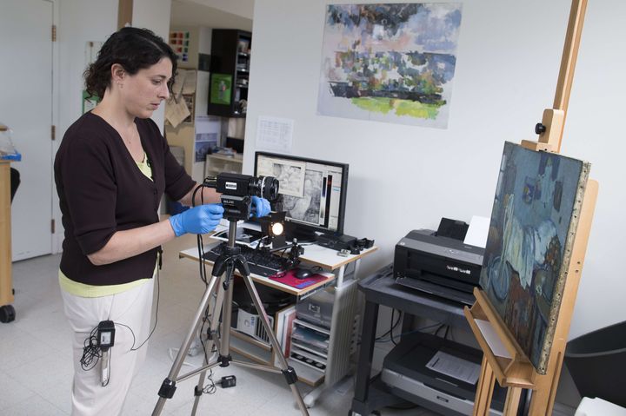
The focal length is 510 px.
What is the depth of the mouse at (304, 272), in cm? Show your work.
Endpoints: (293, 273), (312, 273)
Real span: about 8.7 cm
Span in the image = 312 - 293 = 19 px
Distance = focal length * real span / span in the image = 510 * 8.7 / 19 = 233.5 cm
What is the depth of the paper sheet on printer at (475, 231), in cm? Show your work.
Endpoints: (481, 216), (474, 246)
Real span: about 13.5 cm
Span in the image = sqrt((481 - 474)^2 + (246 - 216)^2) = 31 px
Distance = focal length * real span / span in the image = 510 * 13.5 / 31 = 222.1 cm
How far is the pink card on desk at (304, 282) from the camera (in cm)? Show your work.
Endpoints: (270, 277), (326, 280)
Real span: about 25.6 cm
Span in the image = sqrt((326 - 270)^2 + (280 - 277)^2) = 56 px
Distance = focal length * real span / span in the image = 510 * 25.6 / 56 = 233.1 cm
